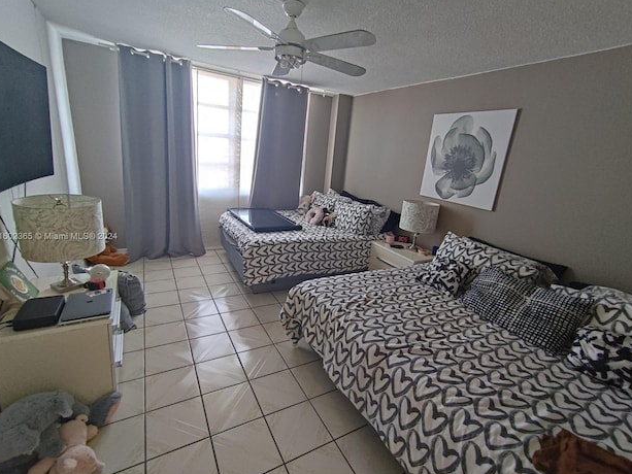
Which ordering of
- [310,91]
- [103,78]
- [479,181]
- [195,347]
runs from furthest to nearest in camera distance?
[310,91], [103,78], [479,181], [195,347]

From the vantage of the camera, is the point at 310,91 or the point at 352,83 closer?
the point at 352,83

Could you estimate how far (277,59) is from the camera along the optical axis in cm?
175

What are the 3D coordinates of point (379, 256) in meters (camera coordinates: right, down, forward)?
(0.70, 0.21, 3.23)

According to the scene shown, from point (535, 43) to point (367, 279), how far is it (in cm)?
192

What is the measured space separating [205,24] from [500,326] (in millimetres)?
2867

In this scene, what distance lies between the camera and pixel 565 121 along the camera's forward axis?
2102mm

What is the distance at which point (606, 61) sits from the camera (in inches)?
74.4

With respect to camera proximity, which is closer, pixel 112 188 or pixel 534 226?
pixel 534 226

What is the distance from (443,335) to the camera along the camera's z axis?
1.69 meters

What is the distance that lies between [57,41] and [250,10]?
7.12 feet

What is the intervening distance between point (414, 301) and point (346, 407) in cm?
81

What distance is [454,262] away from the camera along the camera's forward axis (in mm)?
2308

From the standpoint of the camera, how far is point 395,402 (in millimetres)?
1380

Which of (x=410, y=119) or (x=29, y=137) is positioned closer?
(x=29, y=137)

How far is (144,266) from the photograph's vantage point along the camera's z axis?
135 inches

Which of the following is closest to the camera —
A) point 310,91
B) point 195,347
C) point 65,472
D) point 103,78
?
point 65,472

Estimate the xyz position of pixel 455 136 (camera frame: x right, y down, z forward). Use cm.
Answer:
(133, -96, 281)

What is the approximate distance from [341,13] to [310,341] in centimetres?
207

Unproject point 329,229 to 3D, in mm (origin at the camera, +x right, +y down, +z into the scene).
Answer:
(164, -94, 3576)

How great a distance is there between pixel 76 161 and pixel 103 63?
107 centimetres

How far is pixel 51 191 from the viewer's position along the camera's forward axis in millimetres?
2177

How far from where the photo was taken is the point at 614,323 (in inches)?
60.5
